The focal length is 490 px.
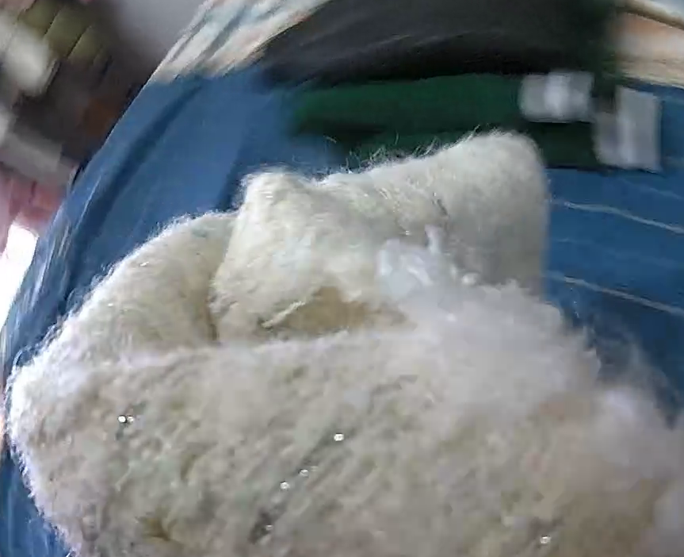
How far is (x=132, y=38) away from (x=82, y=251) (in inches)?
53.13

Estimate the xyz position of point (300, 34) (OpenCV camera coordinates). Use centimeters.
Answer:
(-4.1, -30.0, 54.9)

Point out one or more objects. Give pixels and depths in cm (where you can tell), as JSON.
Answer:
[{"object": "cream garment", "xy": [352, 455]}, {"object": "green cloth", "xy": [431, 113], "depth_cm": 46.9}]

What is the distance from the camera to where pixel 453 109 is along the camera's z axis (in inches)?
17.98

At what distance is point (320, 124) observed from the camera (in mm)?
535

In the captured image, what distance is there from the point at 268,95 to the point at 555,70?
49.1 centimetres

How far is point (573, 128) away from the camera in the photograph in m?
0.443

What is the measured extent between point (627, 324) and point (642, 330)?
0.048 feet

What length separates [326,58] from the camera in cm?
50.0

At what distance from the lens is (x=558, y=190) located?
0.450 meters

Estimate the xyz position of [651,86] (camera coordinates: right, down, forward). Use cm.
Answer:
(33.1, -20.6, 41.3)

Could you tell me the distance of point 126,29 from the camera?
1.681 metres

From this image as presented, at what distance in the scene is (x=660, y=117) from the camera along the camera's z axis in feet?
1.308

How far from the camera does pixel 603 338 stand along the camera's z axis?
362 mm
